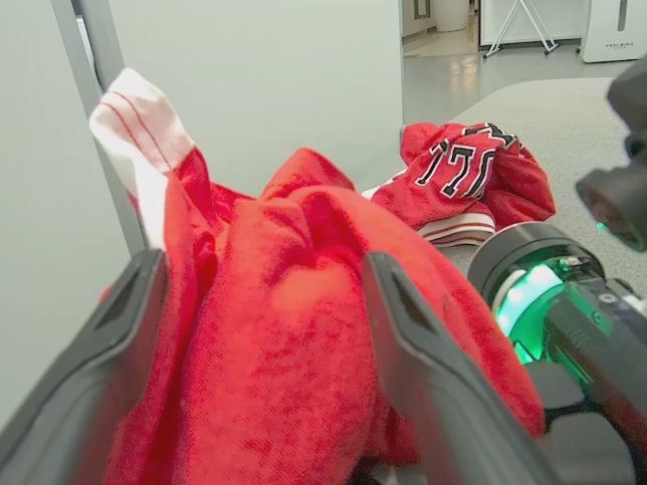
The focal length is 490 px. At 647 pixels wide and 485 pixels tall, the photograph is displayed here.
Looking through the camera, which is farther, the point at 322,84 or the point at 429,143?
the point at 322,84

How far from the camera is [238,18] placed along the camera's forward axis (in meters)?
0.821

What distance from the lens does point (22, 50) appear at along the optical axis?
0.532 meters

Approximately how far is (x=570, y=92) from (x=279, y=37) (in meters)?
0.547

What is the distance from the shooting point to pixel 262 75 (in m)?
0.898

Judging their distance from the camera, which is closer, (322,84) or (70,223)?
(70,223)

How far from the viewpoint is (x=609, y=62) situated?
2.873 meters

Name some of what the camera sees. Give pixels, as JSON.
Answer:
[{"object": "cloth", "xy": [259, 376]}]

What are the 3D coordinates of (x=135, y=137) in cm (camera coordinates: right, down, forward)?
(-5.8, -3.3, 14.7)

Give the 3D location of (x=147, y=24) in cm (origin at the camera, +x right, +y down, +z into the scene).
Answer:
(-24.9, -31.2, 67.3)

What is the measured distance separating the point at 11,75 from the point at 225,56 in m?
0.366

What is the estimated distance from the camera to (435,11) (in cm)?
470.9

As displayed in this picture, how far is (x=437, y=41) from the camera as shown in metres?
4.704

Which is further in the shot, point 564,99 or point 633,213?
point 564,99

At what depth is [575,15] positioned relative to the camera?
3289mm

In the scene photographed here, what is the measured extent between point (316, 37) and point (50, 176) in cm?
64.3

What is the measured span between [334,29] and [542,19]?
9.616 ft

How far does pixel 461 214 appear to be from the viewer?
0.493 meters
